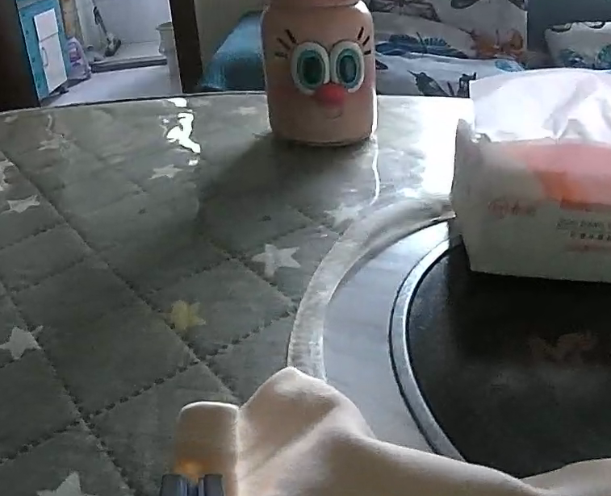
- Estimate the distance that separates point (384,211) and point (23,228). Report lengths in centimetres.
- 22 cm
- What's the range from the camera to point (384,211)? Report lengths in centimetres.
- 35 cm
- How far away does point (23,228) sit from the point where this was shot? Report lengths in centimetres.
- 34 cm
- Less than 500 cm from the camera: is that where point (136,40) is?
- yes
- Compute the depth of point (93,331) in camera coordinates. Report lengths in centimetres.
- 25 cm
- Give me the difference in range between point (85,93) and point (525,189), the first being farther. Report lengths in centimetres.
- 278 cm
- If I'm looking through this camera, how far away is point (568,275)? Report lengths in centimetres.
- 28 cm
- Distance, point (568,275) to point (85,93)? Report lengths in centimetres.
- 317 cm
